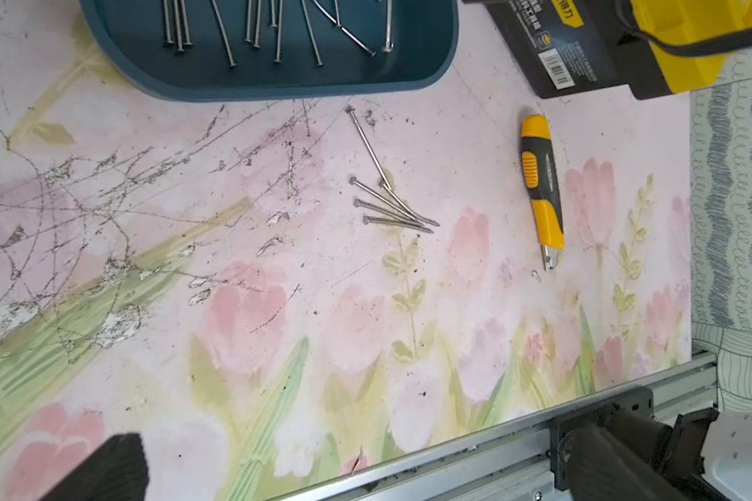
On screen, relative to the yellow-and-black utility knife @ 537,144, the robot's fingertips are lower.
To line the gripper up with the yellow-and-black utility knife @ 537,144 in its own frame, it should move 182 millimetres to the right and 68 millimetres down.
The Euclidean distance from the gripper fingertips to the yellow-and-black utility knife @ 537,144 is 417 millimetres.
